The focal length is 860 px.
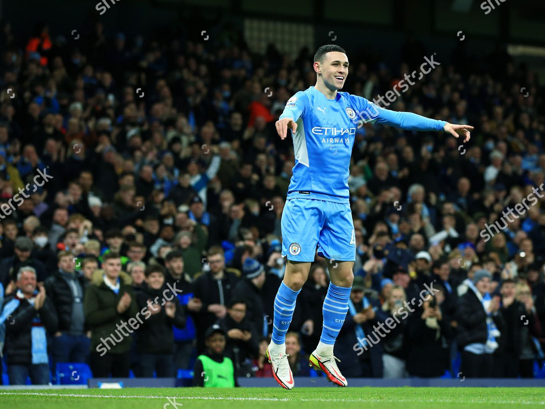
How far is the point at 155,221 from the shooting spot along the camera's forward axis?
14476 millimetres

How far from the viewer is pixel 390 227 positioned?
16.5 m

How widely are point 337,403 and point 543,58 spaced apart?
24.8 m

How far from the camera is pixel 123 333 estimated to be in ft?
39.0

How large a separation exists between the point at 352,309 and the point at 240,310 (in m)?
2.05

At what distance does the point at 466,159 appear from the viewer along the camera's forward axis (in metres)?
20.2

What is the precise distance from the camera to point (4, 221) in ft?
42.7

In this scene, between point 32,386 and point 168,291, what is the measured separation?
2584 millimetres

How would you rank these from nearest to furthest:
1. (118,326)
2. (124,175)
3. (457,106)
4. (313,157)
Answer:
(313,157) < (118,326) < (124,175) < (457,106)

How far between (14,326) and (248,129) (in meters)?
8.46

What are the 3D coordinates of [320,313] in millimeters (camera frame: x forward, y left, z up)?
(13394, -751, -1705)

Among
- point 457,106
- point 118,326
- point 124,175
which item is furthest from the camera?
point 457,106

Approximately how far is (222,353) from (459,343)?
4243 millimetres

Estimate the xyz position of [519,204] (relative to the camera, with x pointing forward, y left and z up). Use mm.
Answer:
(18665, -5368, 0)

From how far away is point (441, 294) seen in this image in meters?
14.2

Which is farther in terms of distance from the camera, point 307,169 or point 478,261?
point 478,261

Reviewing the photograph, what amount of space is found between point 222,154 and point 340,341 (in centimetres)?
542

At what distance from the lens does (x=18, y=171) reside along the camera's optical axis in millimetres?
14926

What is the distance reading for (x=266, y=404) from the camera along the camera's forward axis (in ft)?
21.0

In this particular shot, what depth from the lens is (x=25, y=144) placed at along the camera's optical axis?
1586 centimetres

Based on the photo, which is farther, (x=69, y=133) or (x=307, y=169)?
(x=69, y=133)

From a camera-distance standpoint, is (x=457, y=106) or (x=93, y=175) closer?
(x=93, y=175)

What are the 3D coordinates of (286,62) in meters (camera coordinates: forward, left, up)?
(22.08, -0.37, 3.65)
